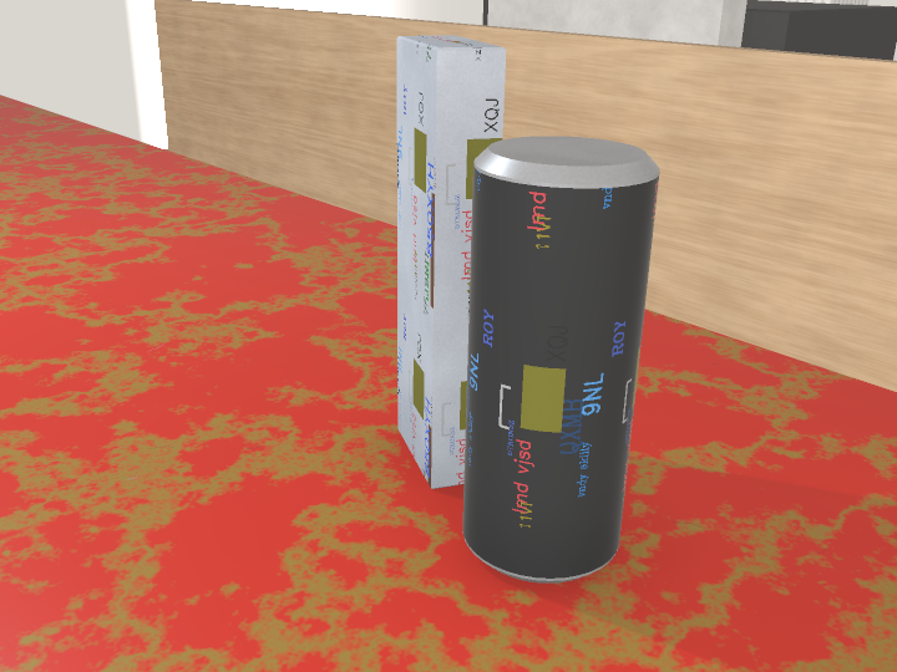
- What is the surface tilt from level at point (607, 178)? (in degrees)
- 47°
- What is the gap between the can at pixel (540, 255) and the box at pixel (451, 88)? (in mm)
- 15 millimetres
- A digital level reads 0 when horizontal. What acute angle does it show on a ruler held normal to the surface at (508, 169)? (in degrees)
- 45°
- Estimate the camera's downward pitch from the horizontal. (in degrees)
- 22°
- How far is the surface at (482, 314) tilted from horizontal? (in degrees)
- 90°
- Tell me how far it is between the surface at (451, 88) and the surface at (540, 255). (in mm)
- 73 millimetres
